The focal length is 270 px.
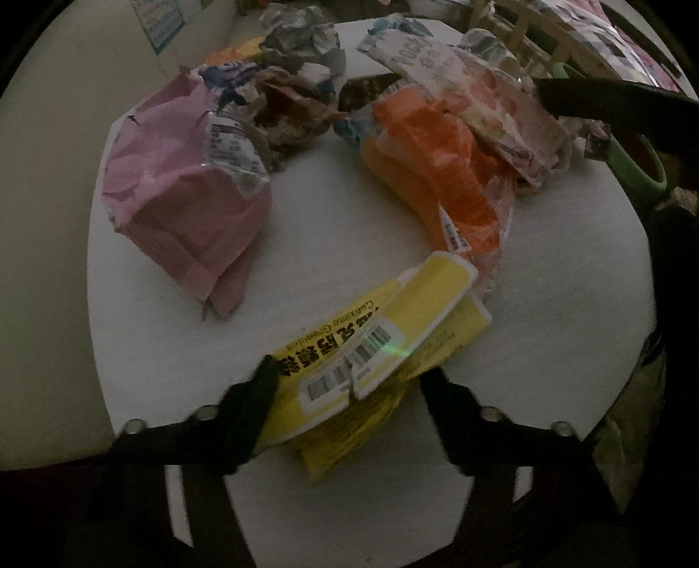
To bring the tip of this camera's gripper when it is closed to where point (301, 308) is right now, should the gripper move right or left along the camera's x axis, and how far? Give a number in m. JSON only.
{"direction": "left", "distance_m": 0.026}

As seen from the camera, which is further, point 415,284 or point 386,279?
point 386,279

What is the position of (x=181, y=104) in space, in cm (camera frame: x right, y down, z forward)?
(-8.4, -9.5, 8.9)

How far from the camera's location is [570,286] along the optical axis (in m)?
0.144

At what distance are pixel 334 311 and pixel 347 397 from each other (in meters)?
0.058

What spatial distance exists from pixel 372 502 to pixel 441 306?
113 mm

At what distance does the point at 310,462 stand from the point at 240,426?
4.9cm

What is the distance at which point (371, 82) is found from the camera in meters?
0.165

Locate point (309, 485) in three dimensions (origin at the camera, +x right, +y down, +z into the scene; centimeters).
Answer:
(-2.2, 10.3, 11.8)

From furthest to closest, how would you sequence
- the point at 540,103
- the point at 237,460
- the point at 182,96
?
1. the point at 540,103
2. the point at 182,96
3. the point at 237,460

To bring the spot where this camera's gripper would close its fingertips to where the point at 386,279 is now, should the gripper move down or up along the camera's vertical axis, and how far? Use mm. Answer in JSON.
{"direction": "up", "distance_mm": 43}

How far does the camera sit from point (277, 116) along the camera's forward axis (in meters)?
0.137

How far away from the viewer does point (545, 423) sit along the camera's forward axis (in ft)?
0.403

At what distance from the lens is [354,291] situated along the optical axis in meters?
0.144

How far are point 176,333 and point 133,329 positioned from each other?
42 mm

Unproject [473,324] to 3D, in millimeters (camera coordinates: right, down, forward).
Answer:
(51, 12, 102)

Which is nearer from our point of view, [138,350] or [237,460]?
[237,460]

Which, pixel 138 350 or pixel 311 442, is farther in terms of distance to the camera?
pixel 138 350

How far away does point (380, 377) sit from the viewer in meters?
0.091

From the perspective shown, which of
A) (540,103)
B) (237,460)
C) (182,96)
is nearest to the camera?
(237,460)

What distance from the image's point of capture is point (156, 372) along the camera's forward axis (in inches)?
5.20

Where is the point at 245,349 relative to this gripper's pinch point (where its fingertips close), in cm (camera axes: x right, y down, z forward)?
(-5.6, -0.5, 0.6)

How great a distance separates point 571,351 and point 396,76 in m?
0.242

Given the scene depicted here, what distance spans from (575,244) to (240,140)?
235mm

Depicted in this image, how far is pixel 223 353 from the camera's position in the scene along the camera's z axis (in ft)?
0.446

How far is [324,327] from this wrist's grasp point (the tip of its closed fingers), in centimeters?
2.2

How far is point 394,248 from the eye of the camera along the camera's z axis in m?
0.149
